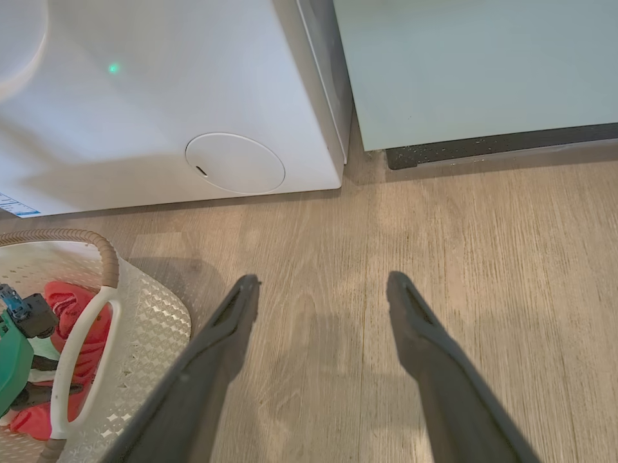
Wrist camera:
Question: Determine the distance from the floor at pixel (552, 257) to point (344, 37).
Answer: ~29.0cm

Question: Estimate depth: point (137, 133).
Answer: ~32.9cm

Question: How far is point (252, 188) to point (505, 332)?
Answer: ~32.3cm

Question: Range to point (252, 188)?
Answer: ~40.7cm

